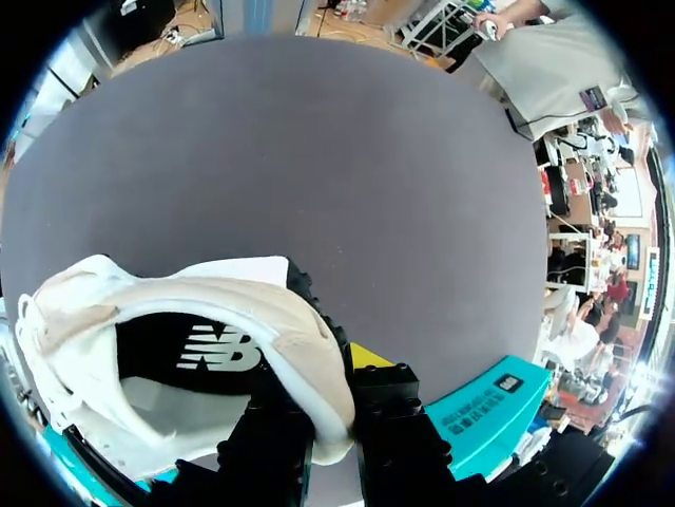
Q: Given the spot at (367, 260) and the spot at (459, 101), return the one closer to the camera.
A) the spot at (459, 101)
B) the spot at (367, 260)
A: B)
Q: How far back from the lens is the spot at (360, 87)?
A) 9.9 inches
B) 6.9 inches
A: A)
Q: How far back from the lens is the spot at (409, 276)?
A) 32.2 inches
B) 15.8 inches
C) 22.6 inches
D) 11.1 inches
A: D)
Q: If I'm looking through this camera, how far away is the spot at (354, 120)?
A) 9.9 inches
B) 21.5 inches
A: A)
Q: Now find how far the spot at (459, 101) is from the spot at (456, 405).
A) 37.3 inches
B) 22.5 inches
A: B)
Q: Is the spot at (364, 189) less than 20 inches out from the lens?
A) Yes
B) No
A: A)
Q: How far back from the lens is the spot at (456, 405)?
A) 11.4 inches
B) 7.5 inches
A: A)
